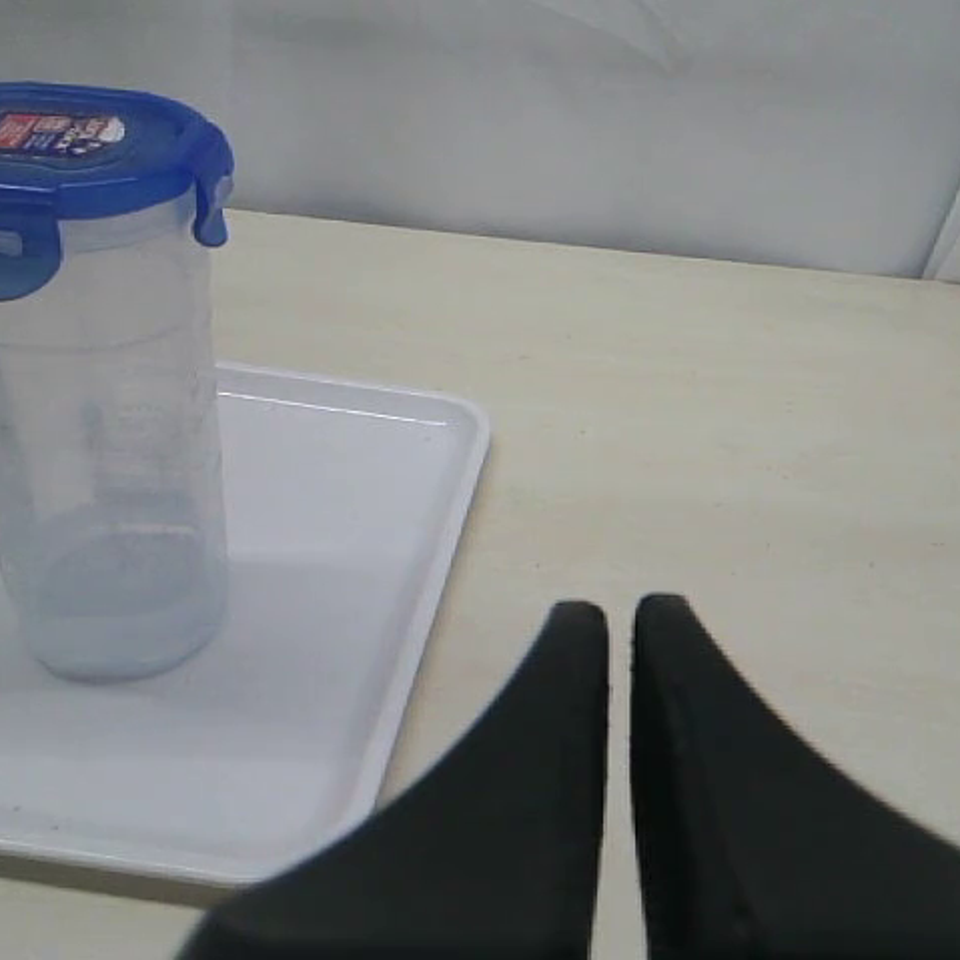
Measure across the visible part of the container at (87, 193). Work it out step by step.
Real size ~ 19.6 cm
Opposite edges: (89, 89), (89, 678)
Size in pixels = 678 - 89 = 589 px
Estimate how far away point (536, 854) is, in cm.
6.3
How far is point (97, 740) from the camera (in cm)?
32.7
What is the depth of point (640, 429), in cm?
52.1
